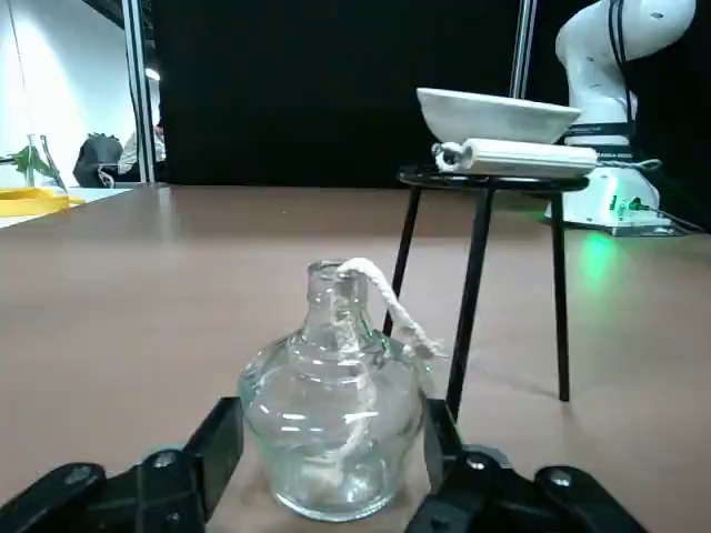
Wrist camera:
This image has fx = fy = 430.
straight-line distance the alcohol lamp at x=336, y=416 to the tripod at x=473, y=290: 8 centimeters
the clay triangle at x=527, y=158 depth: 15 centimeters
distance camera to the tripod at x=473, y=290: 18 centimeters
